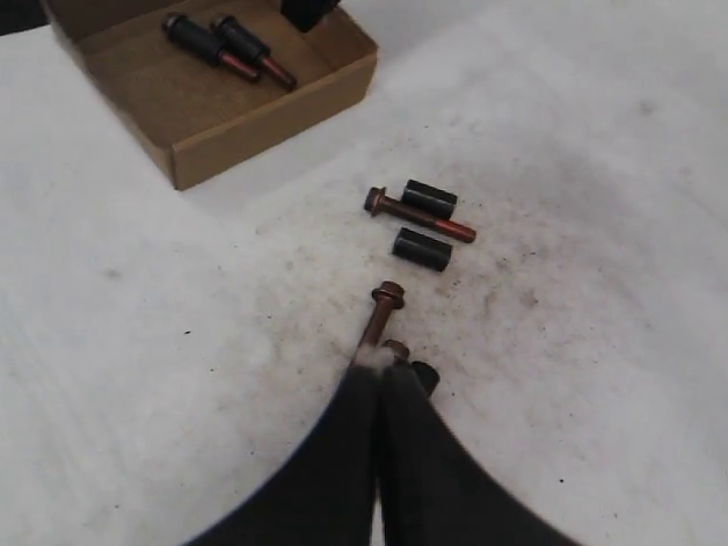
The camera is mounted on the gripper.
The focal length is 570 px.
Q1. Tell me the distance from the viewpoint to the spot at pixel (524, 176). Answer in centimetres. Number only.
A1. 40.4

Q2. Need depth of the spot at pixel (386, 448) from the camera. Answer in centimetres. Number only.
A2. 10.0

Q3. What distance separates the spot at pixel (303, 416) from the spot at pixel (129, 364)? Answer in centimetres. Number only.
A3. 9.2

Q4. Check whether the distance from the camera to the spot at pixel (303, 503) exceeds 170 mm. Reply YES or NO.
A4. NO

